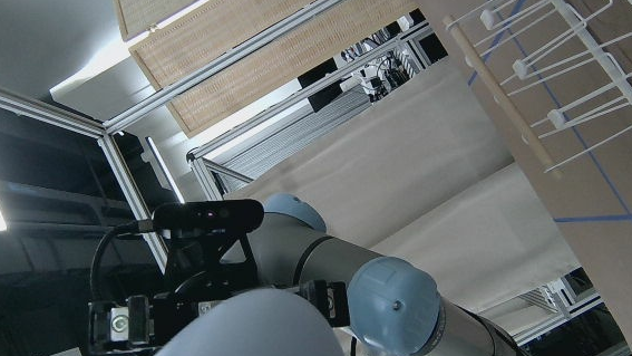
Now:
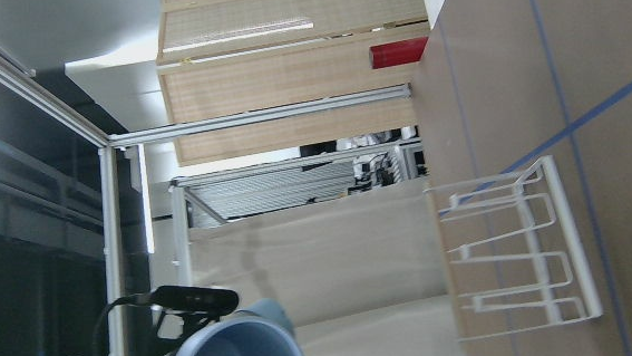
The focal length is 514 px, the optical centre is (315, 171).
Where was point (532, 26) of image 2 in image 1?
out of view
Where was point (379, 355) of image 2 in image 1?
[454, 252]
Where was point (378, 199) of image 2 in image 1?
[399, 99]
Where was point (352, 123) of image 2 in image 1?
[344, 32]
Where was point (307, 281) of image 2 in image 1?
[356, 206]
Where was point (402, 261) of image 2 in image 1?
[446, 152]
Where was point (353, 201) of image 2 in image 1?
[375, 111]
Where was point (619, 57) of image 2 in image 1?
out of view
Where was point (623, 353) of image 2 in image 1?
out of view
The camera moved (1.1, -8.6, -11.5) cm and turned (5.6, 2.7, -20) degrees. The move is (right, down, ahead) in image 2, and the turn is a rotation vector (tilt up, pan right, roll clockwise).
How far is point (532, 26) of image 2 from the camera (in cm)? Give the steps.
Same point in image 1: out of view, so can't triangulate
Depth ~ 68.0 cm
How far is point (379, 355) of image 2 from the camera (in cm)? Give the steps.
Same point in image 1: (454, 252)
Lens distortion: small
Without the rotation = (454, 252) rotated by (-5.6, -2.7, 20) degrees = (387, 342)
Parallax in y = 342 - 355 = -13 px
Pixels from centre = 342 - 171 = 171 px
Depth = (focal length * move down - pixels from centre * move ahead) / parallax = (514 * (-8.6) - 171 * (-11.5)) / (-13) = (-4420.4 - (-1966.5)) / (-13) = -2453.9 / (-13) = 188.8 cm
